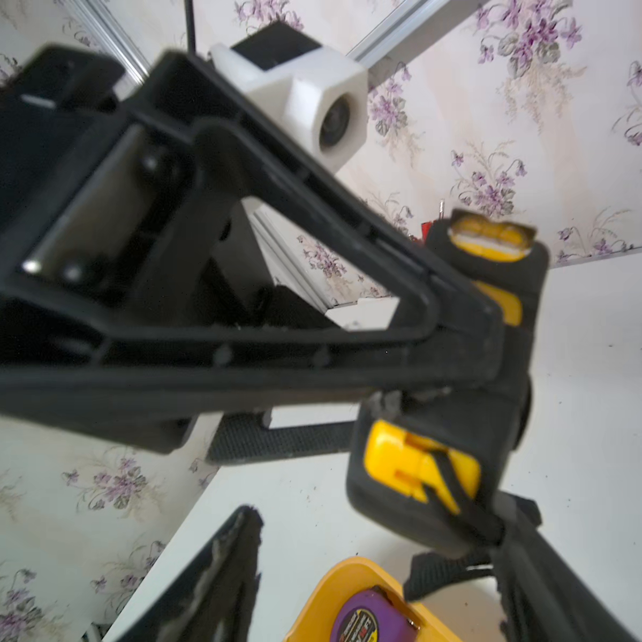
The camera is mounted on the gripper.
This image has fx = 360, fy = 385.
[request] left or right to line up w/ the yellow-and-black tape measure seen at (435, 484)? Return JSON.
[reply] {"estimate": "right"}
